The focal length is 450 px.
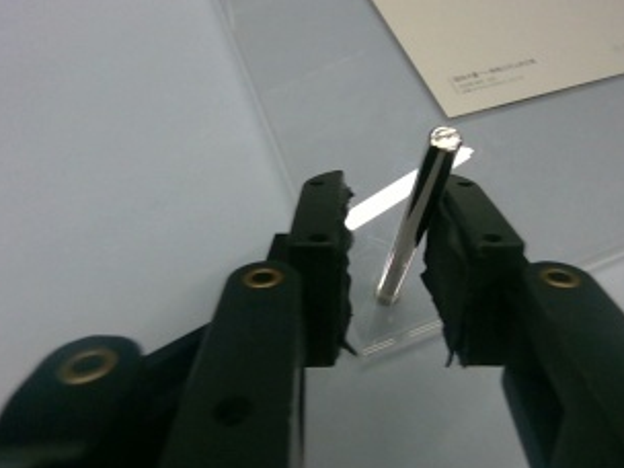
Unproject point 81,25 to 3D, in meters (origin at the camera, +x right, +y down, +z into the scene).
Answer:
(-0.118, -0.107, 0.241)

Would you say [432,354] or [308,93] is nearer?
[432,354]

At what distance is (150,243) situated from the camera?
183 mm

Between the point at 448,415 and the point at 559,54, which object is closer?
the point at 448,415

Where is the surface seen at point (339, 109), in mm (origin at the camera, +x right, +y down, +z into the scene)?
(14, -60, 214)

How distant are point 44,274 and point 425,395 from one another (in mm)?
148

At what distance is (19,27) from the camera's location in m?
0.239

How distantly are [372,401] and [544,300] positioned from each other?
0.098 meters

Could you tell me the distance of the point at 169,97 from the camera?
21.8 centimetres

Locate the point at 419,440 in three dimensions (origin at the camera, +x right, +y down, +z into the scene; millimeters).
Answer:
(36, 69, 146)

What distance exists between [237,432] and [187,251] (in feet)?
0.447

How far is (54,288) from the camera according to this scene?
0.574 ft

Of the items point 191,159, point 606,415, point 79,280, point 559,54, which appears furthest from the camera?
point 559,54

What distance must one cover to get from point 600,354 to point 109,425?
64 millimetres

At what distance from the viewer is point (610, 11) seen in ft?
0.804

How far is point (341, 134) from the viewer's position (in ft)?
0.680

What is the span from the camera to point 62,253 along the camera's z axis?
18.2 cm

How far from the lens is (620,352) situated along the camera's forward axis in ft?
0.187

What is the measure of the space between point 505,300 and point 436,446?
0.087 meters

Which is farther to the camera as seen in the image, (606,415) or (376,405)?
(376,405)

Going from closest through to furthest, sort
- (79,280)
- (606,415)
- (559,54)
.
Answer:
(606,415), (79,280), (559,54)

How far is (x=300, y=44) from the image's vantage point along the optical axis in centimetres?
23.4

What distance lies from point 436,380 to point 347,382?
31mm
